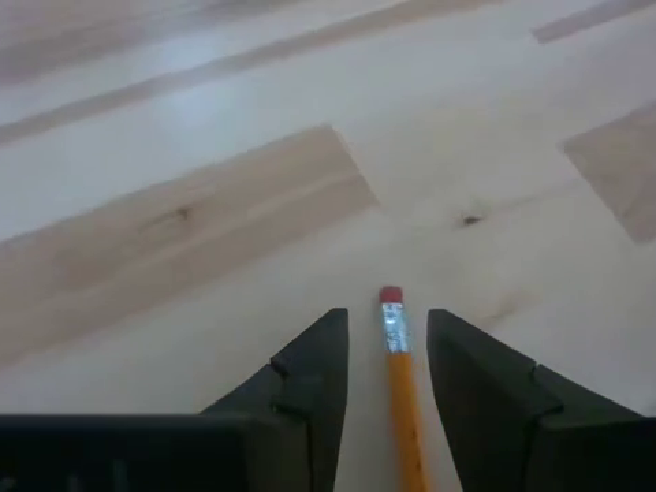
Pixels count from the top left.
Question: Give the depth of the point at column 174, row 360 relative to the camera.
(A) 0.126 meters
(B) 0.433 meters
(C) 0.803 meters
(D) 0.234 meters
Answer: A

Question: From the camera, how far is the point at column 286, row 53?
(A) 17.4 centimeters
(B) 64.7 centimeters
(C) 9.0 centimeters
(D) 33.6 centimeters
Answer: A

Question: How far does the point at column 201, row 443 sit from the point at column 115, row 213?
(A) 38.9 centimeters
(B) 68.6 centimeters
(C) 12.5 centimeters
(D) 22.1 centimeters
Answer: C

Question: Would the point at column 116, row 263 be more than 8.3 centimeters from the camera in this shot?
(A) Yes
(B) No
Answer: A

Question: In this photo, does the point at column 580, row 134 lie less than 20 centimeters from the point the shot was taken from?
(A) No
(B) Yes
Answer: B

